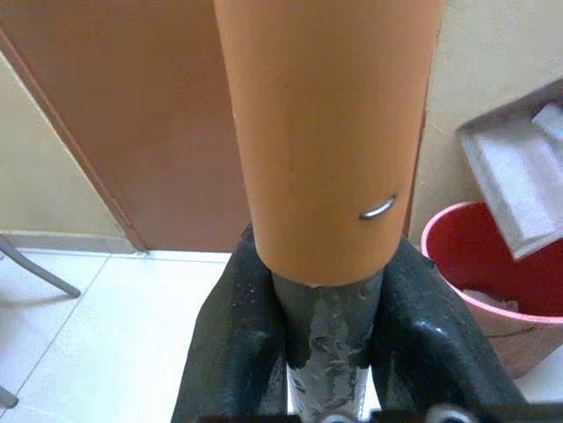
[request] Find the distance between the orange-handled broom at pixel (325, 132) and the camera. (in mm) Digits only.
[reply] 55
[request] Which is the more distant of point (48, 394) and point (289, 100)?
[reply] point (48, 394)
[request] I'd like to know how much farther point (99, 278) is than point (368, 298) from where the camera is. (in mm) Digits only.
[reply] 1034
